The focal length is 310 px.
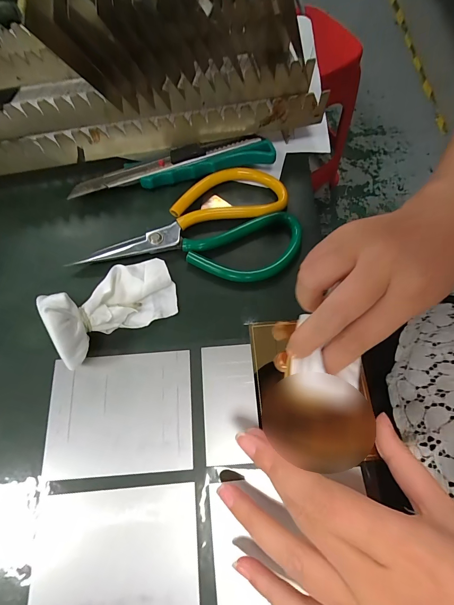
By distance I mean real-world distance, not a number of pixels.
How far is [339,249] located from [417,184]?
1.225 metres

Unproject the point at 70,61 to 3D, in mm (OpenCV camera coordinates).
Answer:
(-112, -173, 220)

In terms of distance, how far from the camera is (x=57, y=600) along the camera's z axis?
181mm

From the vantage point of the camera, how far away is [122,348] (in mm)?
232

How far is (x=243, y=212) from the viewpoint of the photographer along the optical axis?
0.263 metres

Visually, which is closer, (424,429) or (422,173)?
(424,429)

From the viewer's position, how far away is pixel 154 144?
0.267 meters

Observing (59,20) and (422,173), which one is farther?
(422,173)

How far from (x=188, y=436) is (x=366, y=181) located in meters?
1.212

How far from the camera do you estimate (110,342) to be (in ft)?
0.764

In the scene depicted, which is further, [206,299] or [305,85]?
[305,85]

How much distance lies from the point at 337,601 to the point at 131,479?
13.0cm

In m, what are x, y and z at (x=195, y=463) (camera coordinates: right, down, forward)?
(-0.021, 0.107, 0.204)

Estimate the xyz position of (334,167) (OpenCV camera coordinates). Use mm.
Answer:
(402, -503, 1145)

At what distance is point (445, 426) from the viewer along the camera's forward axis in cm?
27.2

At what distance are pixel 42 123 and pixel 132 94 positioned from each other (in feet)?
0.300

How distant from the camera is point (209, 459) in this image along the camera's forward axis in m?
0.206

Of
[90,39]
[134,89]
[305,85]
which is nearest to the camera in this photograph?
[90,39]

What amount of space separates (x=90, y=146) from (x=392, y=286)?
0.833 ft

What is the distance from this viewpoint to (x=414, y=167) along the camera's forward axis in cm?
117.5

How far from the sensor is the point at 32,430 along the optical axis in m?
0.214

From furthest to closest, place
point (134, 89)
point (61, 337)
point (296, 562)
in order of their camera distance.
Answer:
point (134, 89) → point (61, 337) → point (296, 562)

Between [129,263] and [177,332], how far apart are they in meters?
0.071
